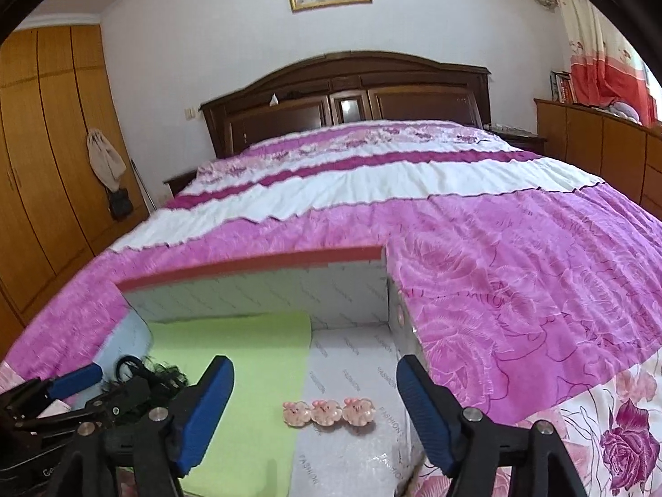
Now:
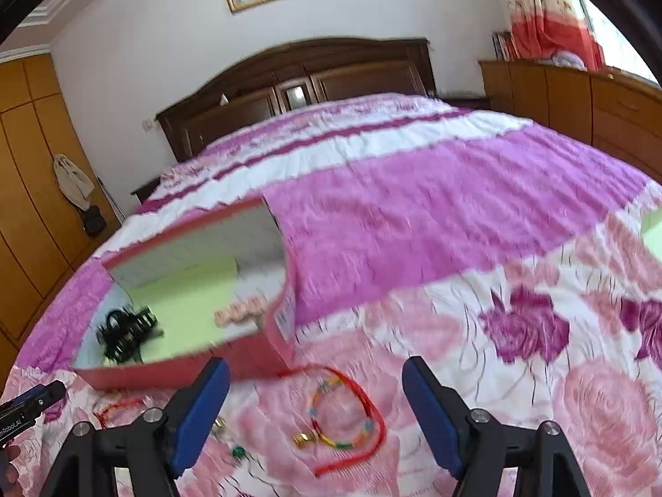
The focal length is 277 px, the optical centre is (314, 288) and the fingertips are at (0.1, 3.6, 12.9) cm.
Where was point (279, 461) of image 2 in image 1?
out of view
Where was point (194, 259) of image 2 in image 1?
[250, 305]
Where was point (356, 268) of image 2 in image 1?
[486, 369]
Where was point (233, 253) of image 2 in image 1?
[309, 310]
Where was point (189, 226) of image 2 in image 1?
[253, 263]
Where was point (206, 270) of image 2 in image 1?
[266, 325]
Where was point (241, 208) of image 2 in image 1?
[343, 259]
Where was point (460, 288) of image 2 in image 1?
[587, 407]
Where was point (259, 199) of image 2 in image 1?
[377, 252]
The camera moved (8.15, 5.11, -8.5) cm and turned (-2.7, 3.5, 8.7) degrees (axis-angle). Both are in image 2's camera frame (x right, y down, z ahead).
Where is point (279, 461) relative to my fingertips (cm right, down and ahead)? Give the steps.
Match in image 1: out of view, so can't triangulate
Depth ≈ 15.0 cm
Right of the camera ≈ -2.2 cm
Down from the camera ≈ 11.0 cm
From the fingertips = (right, down, depth) - fingertips = (-2.2, 11.0, 15.0) - (0.1, 3.6, 12.9) = (-2.3, 7.4, 2.1) cm
Would closing now pinch that exact spot? no
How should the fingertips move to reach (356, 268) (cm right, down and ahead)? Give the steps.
Match in image 1: (486, 369)
Lens distortion: too large to triangulate
Depth ≈ 26.2 cm
Right of the camera = (x - centre x) · depth / focal length = (356 - 314) · 26.2 / 277 = 4.0 cm
Down from the camera = (y - centre y) · depth / focal length = (268 - 288) · 26.2 / 277 = -1.9 cm
From the fingertips = (right, down, depth) - fingertips = (4.0, -1.9, 26.2) - (0.1, 3.6, 12.9) = (3.9, -5.5, 13.3) cm
Would closing now pinch that exact spot? no
